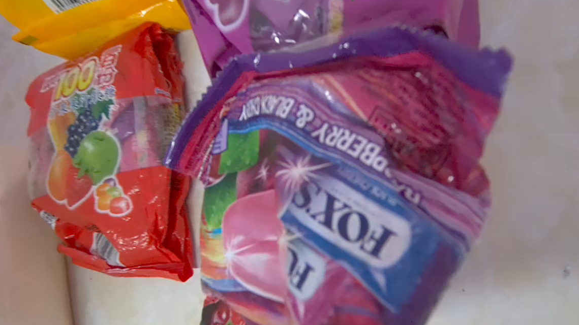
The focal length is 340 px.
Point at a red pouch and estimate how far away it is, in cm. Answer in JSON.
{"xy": [105, 104], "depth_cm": 24.5}
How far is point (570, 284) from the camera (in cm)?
15.6
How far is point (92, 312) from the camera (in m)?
0.31
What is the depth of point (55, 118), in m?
0.26
